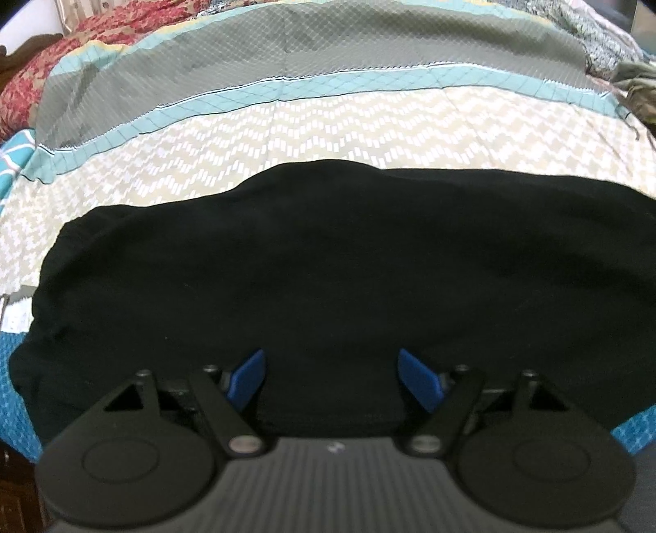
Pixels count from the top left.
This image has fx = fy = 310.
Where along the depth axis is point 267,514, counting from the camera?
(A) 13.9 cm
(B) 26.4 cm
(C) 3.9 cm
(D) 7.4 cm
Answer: (C) 3.9 cm
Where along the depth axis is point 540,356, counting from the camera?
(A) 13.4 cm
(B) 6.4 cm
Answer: (A) 13.4 cm
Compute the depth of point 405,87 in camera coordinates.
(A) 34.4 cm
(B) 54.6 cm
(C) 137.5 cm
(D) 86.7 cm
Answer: (A) 34.4 cm
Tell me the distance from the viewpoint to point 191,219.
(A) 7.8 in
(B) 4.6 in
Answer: (A) 7.8 in
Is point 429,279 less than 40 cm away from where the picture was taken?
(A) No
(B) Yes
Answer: (B) Yes
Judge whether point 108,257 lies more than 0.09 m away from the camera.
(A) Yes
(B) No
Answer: (A) Yes
